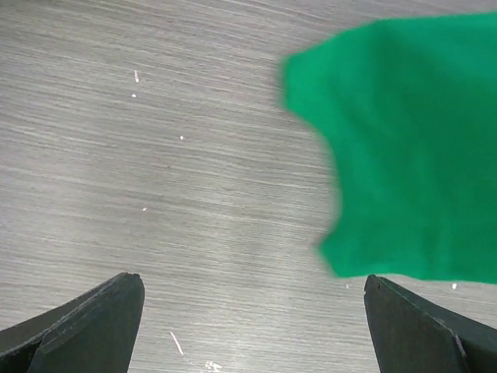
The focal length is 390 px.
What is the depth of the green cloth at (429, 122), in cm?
38.6
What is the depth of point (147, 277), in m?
0.347
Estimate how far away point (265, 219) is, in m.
0.362
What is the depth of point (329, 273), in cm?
37.1
